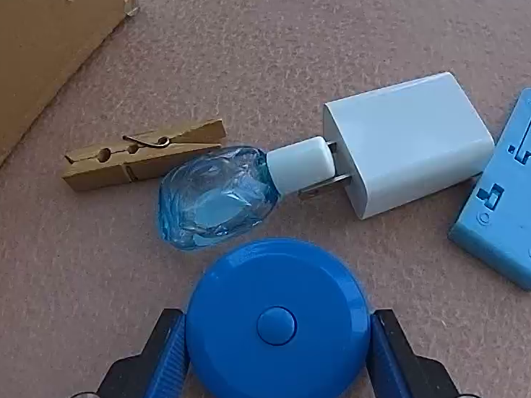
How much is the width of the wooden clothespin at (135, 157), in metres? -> About 0.015 m
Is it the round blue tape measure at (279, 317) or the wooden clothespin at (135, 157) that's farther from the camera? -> The wooden clothespin
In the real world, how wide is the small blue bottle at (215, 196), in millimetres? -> About 25 mm
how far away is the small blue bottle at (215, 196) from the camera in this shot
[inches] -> About 5.1 in
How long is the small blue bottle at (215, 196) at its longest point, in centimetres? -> About 5.6 cm
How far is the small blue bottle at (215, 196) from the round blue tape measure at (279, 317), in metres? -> About 0.040 m
